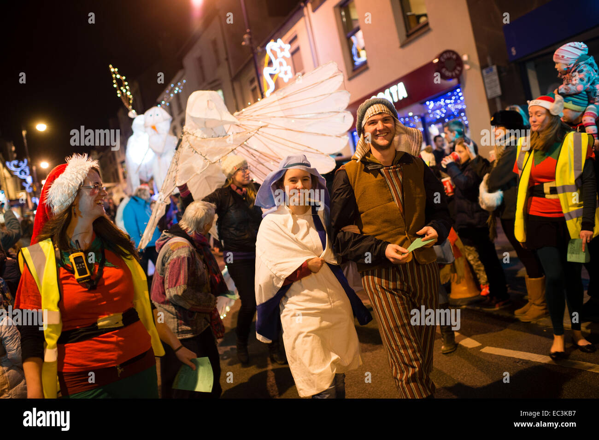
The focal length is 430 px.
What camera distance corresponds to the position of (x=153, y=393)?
8.26 feet

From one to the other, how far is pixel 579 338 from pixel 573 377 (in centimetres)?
57

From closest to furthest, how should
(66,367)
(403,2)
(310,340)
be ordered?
(66,367), (310,340), (403,2)

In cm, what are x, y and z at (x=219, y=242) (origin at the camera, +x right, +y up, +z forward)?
(-106, -29, 570)

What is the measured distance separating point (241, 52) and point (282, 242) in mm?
24528

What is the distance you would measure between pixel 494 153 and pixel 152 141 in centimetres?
431

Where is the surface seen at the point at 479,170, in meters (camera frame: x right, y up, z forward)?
(2.20, 0.61, 5.27)

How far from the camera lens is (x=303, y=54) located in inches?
683

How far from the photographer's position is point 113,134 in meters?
4.97

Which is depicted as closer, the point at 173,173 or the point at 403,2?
the point at 173,173

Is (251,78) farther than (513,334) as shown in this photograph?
Yes

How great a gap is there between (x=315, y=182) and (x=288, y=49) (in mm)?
13850

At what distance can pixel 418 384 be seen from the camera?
99.7 inches

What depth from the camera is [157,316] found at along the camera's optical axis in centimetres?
283

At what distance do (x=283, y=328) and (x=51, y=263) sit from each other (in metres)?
1.41

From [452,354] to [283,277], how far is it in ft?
7.55

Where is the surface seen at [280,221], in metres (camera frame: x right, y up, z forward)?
(-0.13, -0.01, 2.84)

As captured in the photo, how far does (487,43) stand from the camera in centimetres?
954

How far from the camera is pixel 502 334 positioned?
437 centimetres

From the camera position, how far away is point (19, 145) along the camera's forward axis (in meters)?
20.8

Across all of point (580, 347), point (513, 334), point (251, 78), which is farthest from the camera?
point (251, 78)

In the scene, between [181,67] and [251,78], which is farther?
[181,67]

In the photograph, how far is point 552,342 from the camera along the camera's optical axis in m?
3.98
